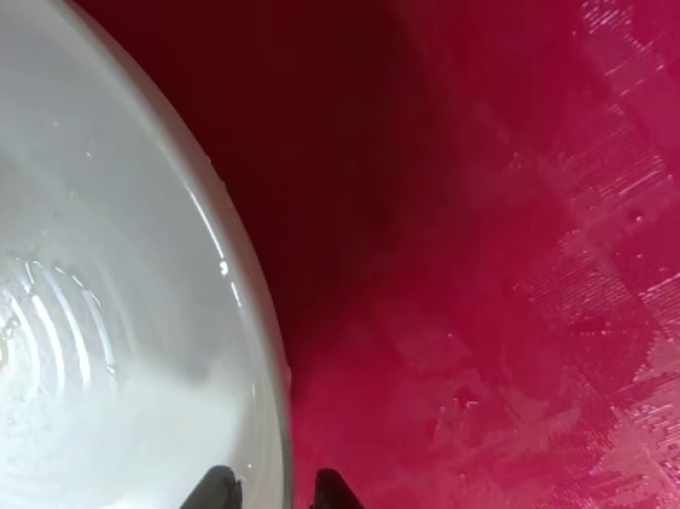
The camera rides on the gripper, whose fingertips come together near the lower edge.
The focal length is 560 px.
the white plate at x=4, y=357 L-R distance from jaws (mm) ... 66 to the left
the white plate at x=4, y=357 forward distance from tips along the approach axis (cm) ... 4.7
